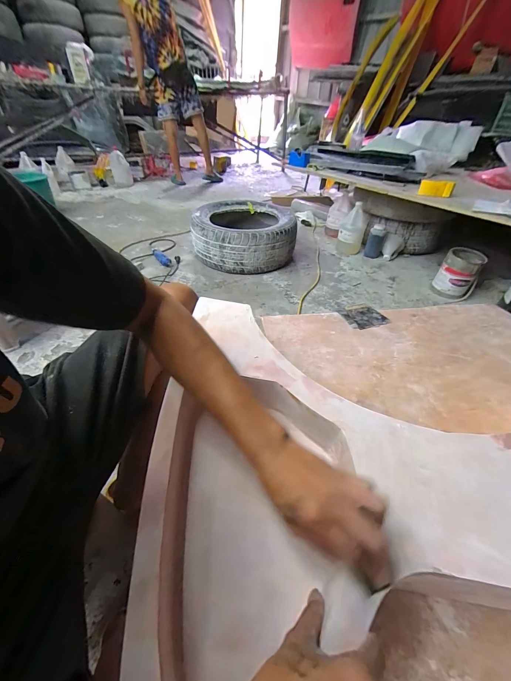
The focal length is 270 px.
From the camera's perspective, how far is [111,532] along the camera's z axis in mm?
578

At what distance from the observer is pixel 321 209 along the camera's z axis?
2110 millimetres

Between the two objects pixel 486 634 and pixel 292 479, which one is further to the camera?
pixel 486 634

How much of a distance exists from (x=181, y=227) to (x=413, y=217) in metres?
1.553

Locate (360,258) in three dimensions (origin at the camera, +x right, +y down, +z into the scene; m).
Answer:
(0.666, -0.518, 1.729)

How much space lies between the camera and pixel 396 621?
329 mm

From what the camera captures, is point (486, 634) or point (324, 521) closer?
point (324, 521)

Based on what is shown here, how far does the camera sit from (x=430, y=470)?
0.333 metres

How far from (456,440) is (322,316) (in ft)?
1.528

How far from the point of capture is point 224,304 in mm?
555

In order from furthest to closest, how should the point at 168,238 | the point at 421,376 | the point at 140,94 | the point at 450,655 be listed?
the point at 140,94
the point at 168,238
the point at 421,376
the point at 450,655

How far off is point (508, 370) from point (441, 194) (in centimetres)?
98.8

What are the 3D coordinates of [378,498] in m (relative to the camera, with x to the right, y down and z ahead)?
(0.115, 0.149, 0.256)

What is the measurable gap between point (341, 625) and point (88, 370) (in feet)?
1.533

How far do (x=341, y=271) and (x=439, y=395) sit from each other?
3.765 ft

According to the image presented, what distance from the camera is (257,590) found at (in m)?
0.300

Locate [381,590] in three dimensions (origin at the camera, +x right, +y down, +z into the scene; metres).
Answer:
(0.117, 0.231, 0.251)

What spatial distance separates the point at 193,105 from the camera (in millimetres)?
2134

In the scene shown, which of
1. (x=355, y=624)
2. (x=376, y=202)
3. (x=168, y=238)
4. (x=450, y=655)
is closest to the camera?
(x=355, y=624)

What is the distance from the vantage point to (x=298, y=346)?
26.80 inches

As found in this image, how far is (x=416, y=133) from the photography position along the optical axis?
2036 mm

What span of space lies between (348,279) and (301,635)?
1.503m

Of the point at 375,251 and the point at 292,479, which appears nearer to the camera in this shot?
the point at 292,479
